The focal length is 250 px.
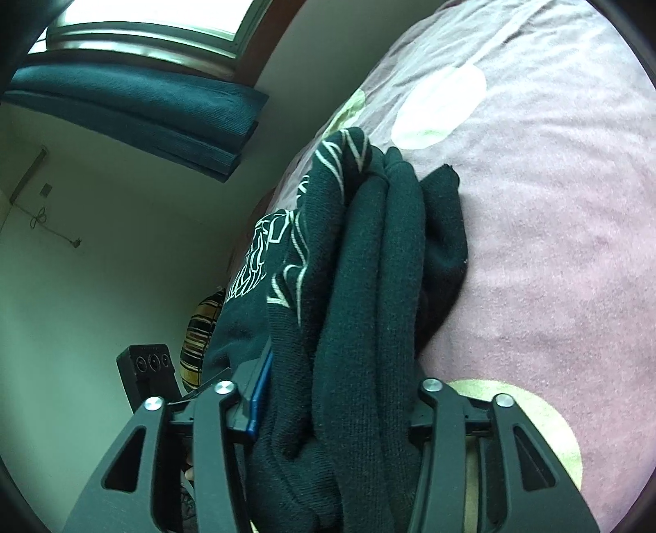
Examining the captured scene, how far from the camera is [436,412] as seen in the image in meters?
0.07

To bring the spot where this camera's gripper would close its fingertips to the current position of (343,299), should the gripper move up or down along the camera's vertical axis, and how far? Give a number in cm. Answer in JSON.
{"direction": "up", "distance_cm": 2.7}

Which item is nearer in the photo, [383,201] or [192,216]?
[383,201]

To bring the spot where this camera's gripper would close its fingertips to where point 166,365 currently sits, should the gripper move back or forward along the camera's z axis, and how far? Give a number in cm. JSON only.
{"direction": "forward", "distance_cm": 5.7}

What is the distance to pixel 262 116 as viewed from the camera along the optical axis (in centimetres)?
59.9

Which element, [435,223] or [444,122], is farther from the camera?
[444,122]

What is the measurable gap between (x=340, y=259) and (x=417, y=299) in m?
0.03

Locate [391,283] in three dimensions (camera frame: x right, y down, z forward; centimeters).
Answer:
(2.3, 0.3, 9.1)

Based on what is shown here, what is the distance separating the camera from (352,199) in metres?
0.11

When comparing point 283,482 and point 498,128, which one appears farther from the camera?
point 498,128

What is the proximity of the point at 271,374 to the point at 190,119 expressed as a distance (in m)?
0.64

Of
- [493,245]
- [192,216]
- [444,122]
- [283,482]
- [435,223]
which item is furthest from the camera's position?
[192,216]

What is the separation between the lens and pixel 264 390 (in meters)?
0.08

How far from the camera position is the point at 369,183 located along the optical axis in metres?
0.11

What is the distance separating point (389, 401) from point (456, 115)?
18.4cm

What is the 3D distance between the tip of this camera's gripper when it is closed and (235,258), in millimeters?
788

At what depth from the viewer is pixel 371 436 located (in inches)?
2.59

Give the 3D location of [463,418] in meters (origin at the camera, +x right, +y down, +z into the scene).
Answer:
(0.043, 0.046, 0.062)

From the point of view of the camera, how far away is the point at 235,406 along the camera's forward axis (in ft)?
0.25

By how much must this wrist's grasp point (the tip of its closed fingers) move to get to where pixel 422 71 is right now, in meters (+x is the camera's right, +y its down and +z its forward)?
(0.104, -0.267, 0.073)

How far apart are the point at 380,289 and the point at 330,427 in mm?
52

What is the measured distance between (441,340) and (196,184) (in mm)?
1068

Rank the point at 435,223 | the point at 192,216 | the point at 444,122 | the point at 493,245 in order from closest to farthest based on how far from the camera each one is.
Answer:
the point at 493,245
the point at 435,223
the point at 444,122
the point at 192,216

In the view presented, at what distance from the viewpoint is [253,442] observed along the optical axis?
6.7cm

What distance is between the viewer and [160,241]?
3.479ft

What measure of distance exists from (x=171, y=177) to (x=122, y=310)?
64.7 cm

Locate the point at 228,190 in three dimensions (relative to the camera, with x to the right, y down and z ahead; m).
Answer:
(-0.400, -0.329, 0.895)
